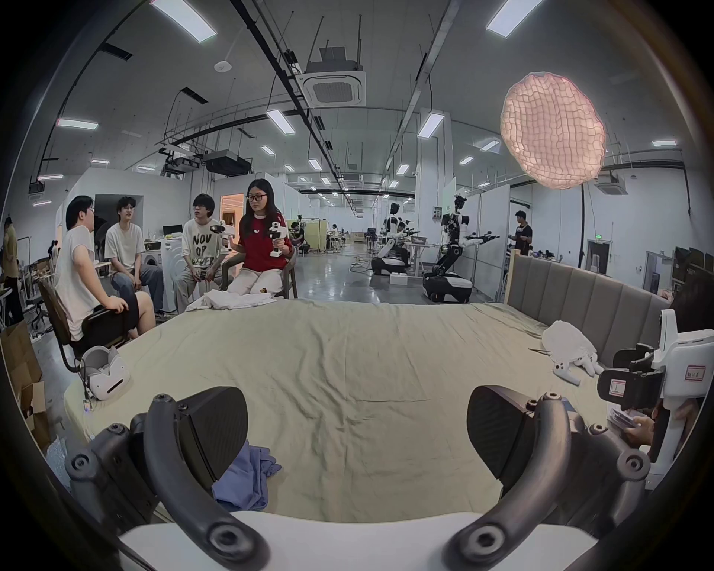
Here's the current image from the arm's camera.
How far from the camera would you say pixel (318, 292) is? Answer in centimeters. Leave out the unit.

335.1

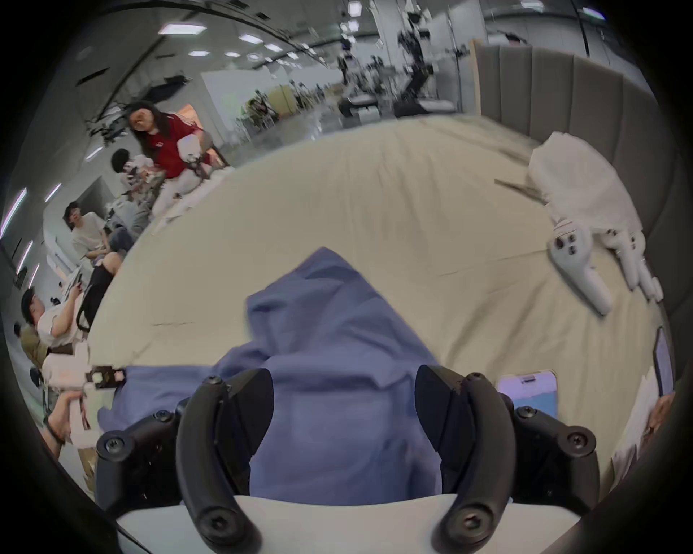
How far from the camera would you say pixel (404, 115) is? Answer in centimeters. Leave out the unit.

172.5

